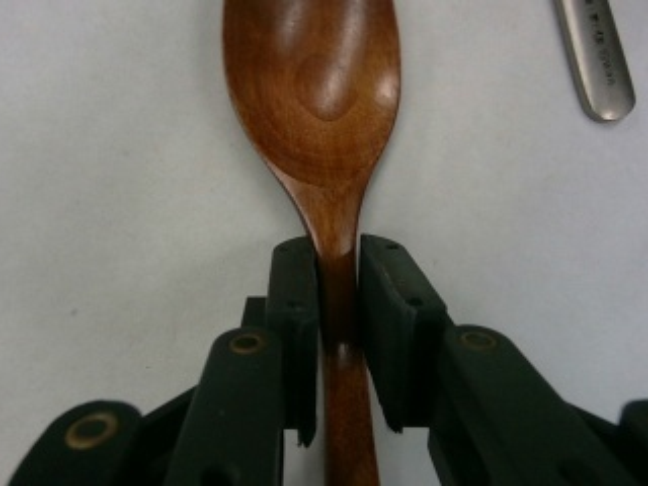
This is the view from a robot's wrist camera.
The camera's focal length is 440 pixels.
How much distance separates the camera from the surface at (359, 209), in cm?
9.3 cm
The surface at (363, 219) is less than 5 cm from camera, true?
no
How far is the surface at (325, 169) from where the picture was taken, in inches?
3.6 in
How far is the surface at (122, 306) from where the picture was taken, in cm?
10.7 cm
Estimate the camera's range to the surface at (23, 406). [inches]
4.1 in
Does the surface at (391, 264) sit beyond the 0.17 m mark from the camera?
no
